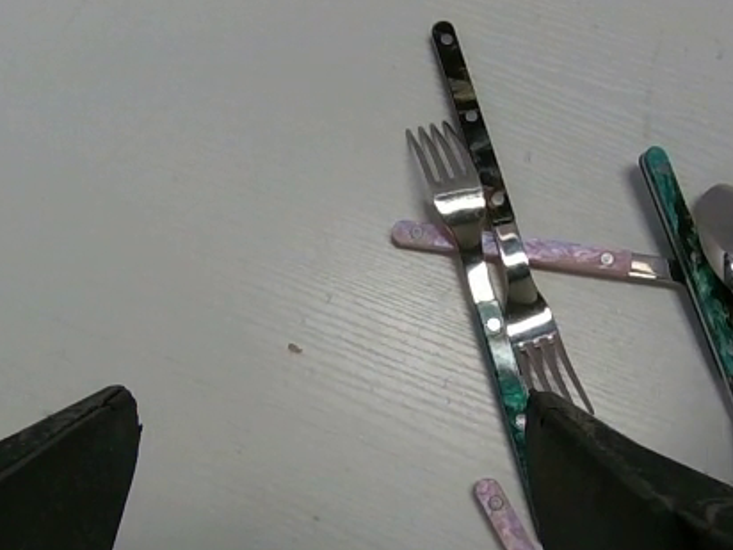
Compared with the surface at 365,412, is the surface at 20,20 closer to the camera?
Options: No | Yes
No
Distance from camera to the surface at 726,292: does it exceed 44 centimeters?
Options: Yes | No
No
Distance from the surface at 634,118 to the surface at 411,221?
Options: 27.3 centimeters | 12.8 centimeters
12.8 centimeters
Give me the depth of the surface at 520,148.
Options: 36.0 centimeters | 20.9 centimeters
36.0 centimeters
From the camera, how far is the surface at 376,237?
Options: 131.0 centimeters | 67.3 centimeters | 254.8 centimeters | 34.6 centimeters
34.6 centimeters
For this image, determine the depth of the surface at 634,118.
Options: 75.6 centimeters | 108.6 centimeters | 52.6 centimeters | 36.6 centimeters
36.6 centimeters
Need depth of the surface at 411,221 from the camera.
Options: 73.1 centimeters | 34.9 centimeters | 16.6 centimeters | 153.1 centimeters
34.9 centimeters
